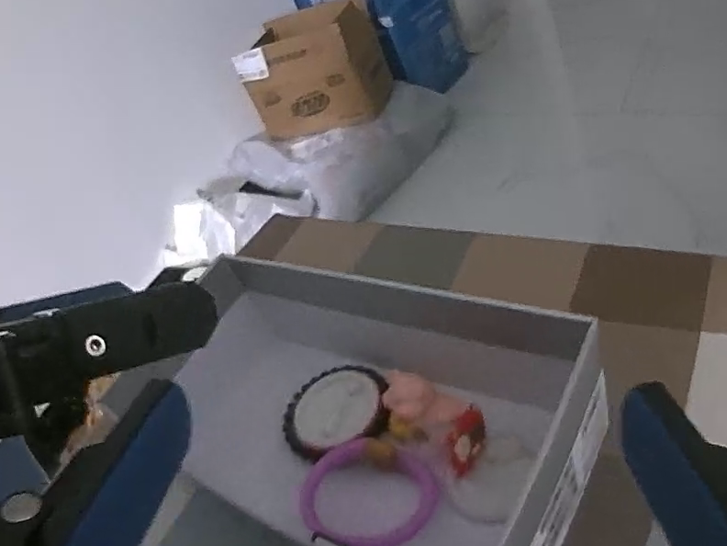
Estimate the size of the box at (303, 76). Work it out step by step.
Actual size ≈ 28.9 cm
Opposite edges: (249, 96), (380, 48)
Size in pixels = √((380 − 249)² + (96 − 48)²) = 140 px
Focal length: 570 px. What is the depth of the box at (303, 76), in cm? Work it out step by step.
Depth = focal length × actual size ÷ size in pixels = 570 × 28.9 ÷ 140 = 117.7 cm
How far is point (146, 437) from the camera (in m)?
0.088
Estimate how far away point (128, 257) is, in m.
1.025
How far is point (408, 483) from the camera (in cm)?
20.3
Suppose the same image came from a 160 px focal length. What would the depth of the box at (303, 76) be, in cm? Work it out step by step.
Depth = focal length × actual size ÷ size in pixels = 160 × 28.9 ÷ 140 = 33.0 cm
